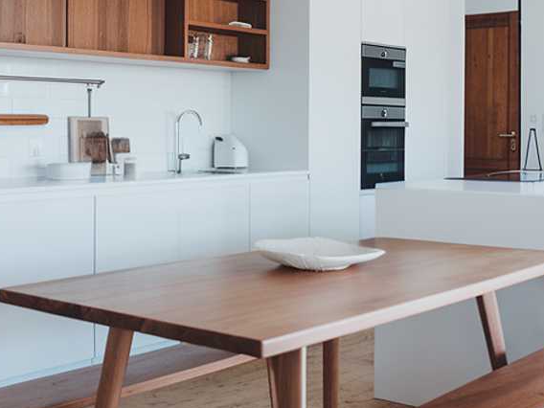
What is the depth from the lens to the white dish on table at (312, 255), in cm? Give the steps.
Edge pixels: (255, 251), (384, 251)
Actual size across the line of sight ≈ 36.7 cm
Apparent size = 384 - 255 = 129 px
Focal length ≈ 950 px
Distance from the camera = focal length · actual size / apparent size = 950 · 36.7 / 129 = 270.3 cm
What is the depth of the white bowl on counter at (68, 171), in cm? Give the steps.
Edge pixels: (44, 173), (91, 170)
Actual size across the line of sight ≈ 20.8 cm
Apparent size = √((91 - 44)² + (173 - 170)²) = 47 px
Distance from the camera = focal length · actual size / apparent size = 950 · 20.8 / 47 = 420.4 cm
